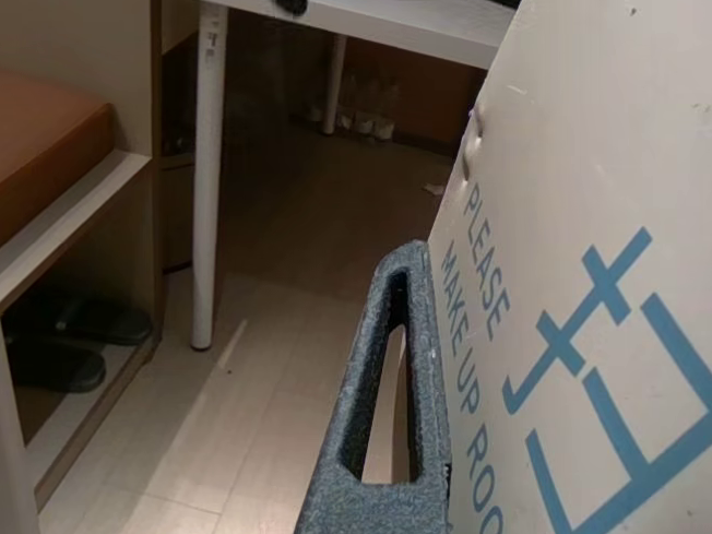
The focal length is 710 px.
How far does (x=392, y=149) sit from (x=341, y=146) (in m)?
0.180

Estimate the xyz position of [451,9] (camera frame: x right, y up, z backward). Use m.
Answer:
(0.145, 0.378, -1.059)

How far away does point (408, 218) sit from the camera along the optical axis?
2043 mm

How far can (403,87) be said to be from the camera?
90.79 inches

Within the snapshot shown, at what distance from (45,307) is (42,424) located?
24.4cm

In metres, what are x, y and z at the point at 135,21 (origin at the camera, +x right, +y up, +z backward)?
(-0.309, 0.348, -1.052)

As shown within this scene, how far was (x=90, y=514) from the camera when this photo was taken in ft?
3.685

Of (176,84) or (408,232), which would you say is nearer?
(176,84)

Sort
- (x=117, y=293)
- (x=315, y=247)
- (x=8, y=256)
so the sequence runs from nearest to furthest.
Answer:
(x=8, y=256), (x=117, y=293), (x=315, y=247)

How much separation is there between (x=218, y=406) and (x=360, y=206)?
0.854m

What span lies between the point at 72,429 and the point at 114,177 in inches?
16.18

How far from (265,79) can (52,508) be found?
134.1cm

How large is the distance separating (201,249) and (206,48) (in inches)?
14.71

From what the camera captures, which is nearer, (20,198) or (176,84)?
(20,198)

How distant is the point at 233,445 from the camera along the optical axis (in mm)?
1285

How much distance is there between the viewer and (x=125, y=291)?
1.359 m

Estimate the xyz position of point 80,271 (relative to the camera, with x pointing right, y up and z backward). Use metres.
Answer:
(-0.502, -0.011, -1.346)

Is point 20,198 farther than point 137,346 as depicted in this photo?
No

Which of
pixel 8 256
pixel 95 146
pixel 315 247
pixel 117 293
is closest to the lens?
pixel 8 256

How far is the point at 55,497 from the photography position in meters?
1.134

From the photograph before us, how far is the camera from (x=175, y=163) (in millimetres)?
1394

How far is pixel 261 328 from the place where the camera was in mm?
1548

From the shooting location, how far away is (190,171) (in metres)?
1.451
